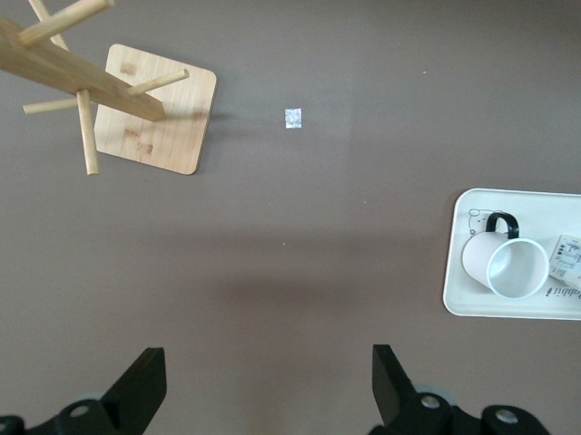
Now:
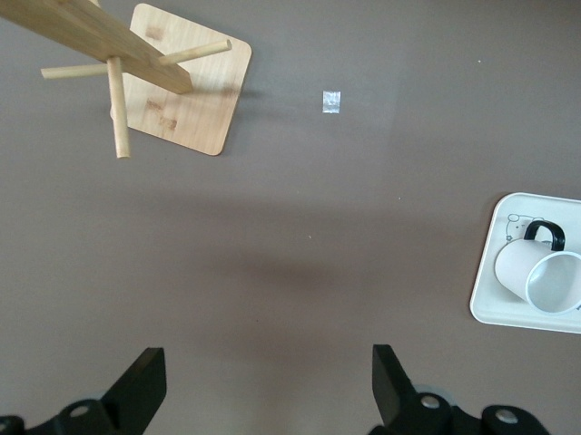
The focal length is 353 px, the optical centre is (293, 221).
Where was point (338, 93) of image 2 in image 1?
[298, 110]
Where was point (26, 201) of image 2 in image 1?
[17, 229]
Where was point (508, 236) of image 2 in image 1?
[472, 230]
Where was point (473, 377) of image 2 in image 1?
[455, 370]
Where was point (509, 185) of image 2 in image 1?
[466, 182]
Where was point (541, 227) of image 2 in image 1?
[499, 219]
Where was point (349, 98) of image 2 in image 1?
[309, 113]
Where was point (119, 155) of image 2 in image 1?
[89, 172]
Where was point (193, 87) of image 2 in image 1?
[166, 114]
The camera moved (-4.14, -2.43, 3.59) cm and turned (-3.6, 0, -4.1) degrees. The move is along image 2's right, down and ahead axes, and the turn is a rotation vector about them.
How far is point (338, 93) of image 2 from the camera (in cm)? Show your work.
Match in image 1: (298, 110)
Lens distortion: small
Corrected for the turn = (298, 110) rotated by (3.6, 0, 4.1) degrees = (307, 86)
Shift in x = 307 − 338 = -31 px
Pixels from centre = 307 − 293 = 14 px
Depth = (focal length × move right − pixels from centre × move ahead) / shift = (353 × (-4.14) − 14 × 3.59) / (-31) = (-1461.42 − 50.26) / (-31) = -1511.68 / (-31) = 48.8 cm
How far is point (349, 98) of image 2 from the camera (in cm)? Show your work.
Match in image 1: (309, 113)
Lens distortion: small
Corrected for the turn = (309, 113) rotated by (3.6, 0, 4.1) degrees = (318, 90)
Shift in x = 318 − 349 = -31 px
Pixels from centre = 318 − 293 = 25 px
Depth = (focal length × move right − pixels from centre × move ahead) / shift = (353 × (-4.14) − 25 × 3.59) / (-31) = (-1461.42 − 89.75) / (-31) = -1551.17 / (-31) = 50.0 cm
